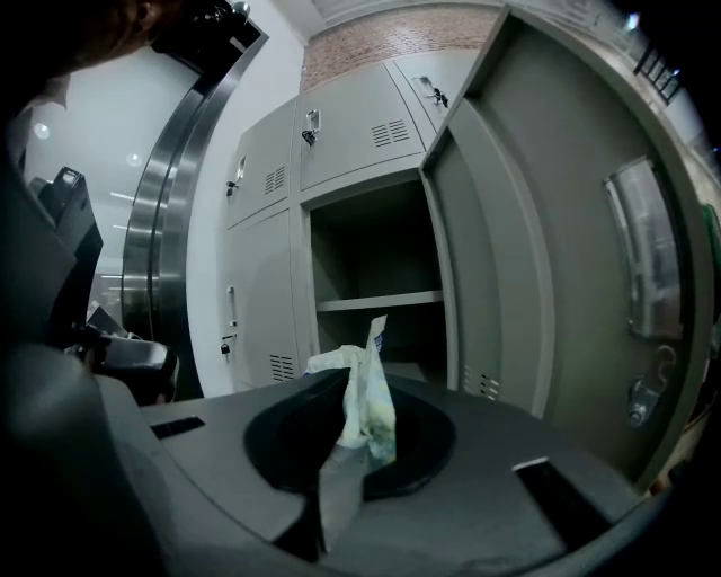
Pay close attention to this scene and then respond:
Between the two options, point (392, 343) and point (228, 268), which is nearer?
point (228, 268)

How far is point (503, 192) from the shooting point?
11.1cm

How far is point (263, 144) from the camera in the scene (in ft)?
1.313

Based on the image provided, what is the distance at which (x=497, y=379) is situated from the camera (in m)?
0.145

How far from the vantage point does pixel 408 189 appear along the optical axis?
308mm

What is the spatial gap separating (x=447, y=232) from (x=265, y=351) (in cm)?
44.2

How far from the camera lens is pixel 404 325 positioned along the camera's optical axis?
0.618 metres

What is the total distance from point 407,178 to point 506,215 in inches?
8.34

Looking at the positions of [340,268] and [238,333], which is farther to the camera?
[340,268]

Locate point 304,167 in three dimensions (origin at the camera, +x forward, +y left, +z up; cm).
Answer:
(33.3, 12.4, 27.3)

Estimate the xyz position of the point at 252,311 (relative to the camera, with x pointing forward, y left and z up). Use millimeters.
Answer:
(374, 259, -61)

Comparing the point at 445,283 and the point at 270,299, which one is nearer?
the point at 445,283

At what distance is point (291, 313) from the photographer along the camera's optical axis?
331mm

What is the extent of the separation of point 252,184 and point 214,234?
0.215 m

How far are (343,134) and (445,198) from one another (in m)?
0.275

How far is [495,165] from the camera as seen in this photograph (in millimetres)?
109

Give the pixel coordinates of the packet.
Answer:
(370, 394)

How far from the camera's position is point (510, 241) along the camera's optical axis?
4.53 inches
